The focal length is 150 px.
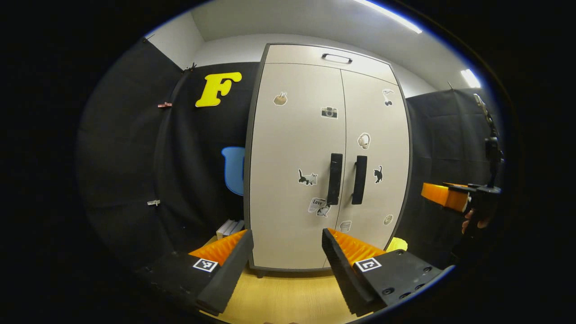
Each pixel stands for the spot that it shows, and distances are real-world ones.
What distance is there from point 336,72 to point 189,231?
52.53 inches

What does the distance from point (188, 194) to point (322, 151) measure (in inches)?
34.19

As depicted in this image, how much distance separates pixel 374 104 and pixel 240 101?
2.510ft

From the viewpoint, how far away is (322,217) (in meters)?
0.394

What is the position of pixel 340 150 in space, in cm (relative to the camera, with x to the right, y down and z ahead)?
(14.9, -4.4, 38.4)

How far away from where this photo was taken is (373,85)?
14.98 inches

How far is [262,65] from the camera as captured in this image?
389 mm

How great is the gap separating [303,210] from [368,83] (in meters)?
0.542

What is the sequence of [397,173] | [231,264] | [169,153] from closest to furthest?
[231,264] < [397,173] < [169,153]

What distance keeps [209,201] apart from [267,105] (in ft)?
2.475

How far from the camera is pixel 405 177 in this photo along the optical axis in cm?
38.1

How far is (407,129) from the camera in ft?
1.245

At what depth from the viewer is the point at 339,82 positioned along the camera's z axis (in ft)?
1.256

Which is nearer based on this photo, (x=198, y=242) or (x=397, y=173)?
(x=397, y=173)

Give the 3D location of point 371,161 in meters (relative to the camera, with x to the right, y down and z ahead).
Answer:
(0.251, -0.010, 0.383)

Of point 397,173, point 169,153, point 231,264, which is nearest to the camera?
point 231,264

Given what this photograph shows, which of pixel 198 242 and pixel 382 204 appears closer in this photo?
pixel 382 204

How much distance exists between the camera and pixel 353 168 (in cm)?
38.4

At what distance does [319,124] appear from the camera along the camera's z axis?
38.4 centimetres

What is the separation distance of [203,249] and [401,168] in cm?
55.0

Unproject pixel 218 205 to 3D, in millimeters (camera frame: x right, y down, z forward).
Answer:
(-439, 298, 798)

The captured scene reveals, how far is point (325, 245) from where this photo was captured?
124 millimetres
